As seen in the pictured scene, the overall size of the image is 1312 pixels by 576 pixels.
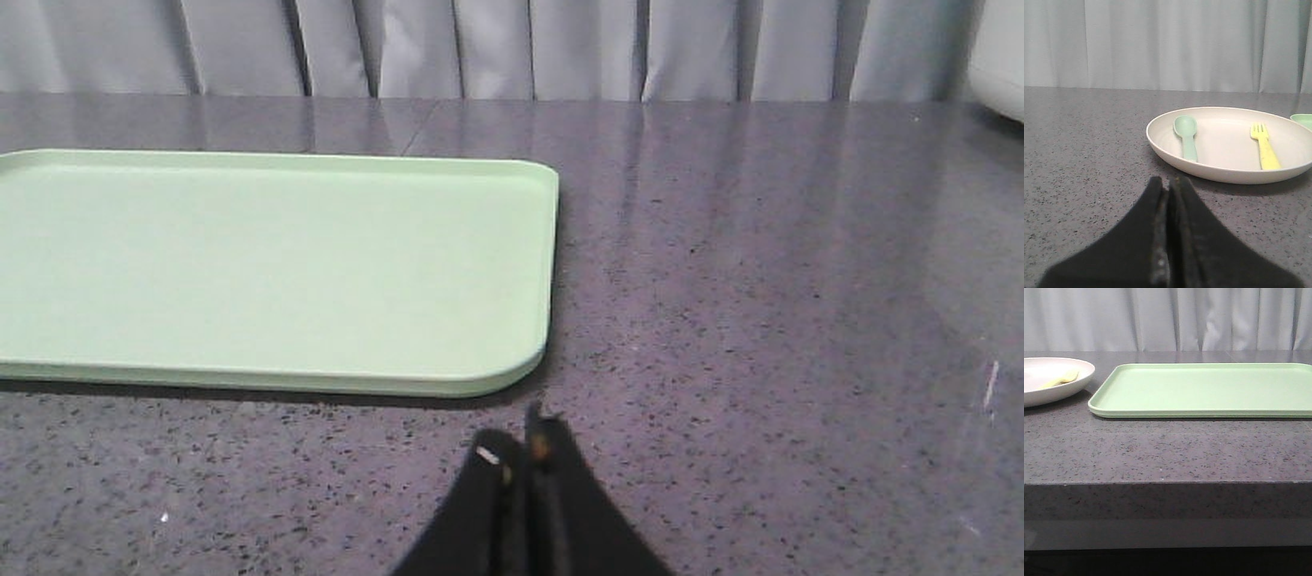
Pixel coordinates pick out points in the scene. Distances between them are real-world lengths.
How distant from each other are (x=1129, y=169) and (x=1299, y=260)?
0.201 meters

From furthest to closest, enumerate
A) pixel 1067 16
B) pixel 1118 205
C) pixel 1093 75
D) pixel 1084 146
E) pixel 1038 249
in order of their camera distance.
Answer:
1. pixel 1093 75
2. pixel 1067 16
3. pixel 1084 146
4. pixel 1118 205
5. pixel 1038 249

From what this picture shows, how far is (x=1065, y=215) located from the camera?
270 millimetres

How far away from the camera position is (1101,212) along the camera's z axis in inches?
10.82

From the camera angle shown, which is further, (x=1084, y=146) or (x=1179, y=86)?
(x=1179, y=86)

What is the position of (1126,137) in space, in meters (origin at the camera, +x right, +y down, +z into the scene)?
(-0.063, -0.011, 0.451)

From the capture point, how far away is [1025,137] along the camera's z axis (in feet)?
1.447

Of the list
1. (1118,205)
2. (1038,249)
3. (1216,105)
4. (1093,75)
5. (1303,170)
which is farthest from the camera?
(1093,75)

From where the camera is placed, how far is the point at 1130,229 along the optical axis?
0.259ft

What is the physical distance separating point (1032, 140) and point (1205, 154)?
0.811 ft

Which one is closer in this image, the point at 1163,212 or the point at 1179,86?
the point at 1163,212

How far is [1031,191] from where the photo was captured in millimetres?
306

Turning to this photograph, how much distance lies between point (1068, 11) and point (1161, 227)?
0.720 m

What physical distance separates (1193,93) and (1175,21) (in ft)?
0.575

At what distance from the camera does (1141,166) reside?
361 mm

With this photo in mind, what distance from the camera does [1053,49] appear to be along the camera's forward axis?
0.719m

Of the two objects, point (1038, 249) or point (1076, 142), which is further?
point (1076, 142)

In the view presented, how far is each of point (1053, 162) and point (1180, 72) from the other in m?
0.459

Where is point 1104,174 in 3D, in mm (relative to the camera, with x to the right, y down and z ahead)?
(-73, 35, 340)

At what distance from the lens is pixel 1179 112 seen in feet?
1.543

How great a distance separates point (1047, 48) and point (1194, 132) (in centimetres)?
48.8

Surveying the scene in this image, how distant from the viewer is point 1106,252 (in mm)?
68

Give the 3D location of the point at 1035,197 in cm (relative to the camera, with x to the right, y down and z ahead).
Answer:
(-13.0, 5.2, 29.6)
